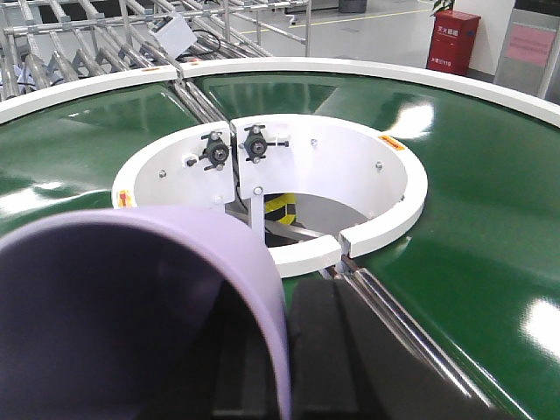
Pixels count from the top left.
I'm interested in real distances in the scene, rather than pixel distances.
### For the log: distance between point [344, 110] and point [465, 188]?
47.6 centimetres

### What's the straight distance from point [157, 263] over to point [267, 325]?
8.5 centimetres

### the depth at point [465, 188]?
91.7 centimetres

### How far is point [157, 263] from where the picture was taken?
16.2 centimetres

